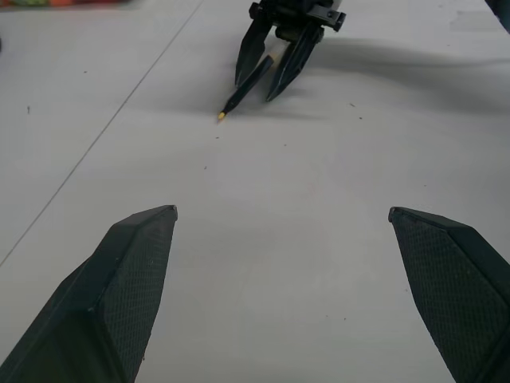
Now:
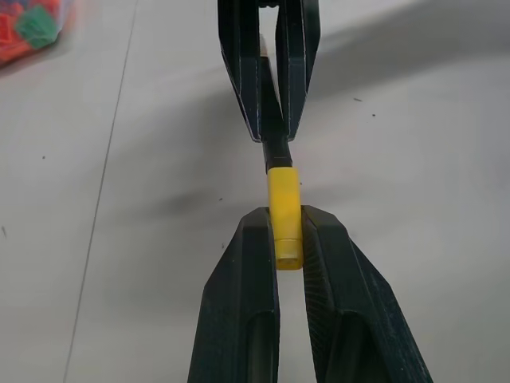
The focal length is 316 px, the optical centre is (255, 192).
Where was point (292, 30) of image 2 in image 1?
moved
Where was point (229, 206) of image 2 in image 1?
[219, 142]
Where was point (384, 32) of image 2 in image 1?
[390, 67]
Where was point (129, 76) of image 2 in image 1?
[179, 39]
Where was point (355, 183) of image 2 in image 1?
[323, 155]
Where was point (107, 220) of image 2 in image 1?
[116, 126]
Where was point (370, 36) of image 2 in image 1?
[378, 67]
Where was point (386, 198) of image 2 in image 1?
[342, 170]
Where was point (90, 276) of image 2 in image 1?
[85, 158]
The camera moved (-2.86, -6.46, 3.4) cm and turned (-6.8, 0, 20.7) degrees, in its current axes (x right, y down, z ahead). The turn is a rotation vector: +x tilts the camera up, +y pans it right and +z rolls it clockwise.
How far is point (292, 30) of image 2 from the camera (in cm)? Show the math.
Same point in image 1: it moved, so can't triangulate
Estimated depth ≈ 11.4 cm
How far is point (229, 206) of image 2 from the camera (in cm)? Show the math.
Same point in image 1: (219, 142)
Lens distortion: small
Without the rotation = (219, 142) rotated by (6.8, 0, -20.7) degrees = (196, 120)
Parallax in y = 120 - 206 = -86 px
Pixels from centre = 120 - 192 = -72 px
Depth = (focal length × move down - pixels from centre × move ahead) / parallax = (316 × (-6.46) - (-72) × 3.4) / (-86) = (-2041.36 - (-244.8)) / (-86) = -1796.56 / (-86) = 20.9 cm
